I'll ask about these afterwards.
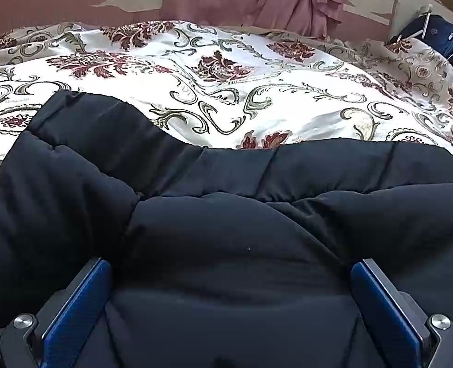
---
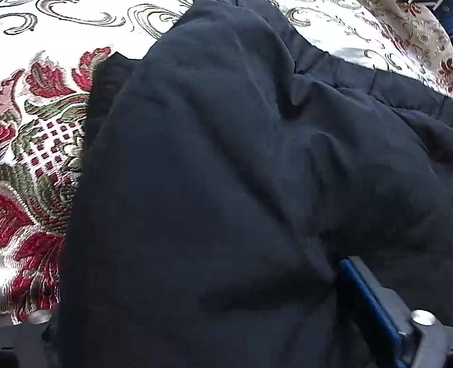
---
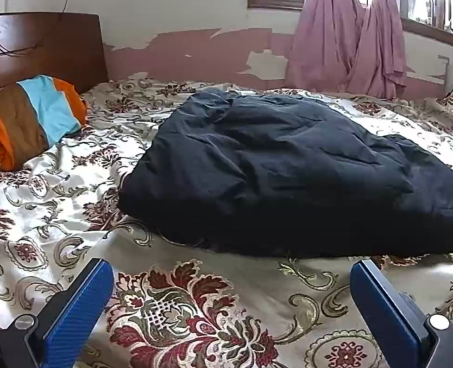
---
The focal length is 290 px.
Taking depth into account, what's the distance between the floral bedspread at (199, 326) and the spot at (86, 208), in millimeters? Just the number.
366
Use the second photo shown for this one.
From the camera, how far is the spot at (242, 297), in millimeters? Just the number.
76
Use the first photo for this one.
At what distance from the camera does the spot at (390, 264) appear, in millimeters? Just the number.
112
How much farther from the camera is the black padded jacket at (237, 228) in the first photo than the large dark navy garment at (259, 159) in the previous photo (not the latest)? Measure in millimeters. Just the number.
21
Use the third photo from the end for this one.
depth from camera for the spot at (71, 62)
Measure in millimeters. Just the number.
345
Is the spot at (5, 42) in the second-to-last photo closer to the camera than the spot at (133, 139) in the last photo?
yes
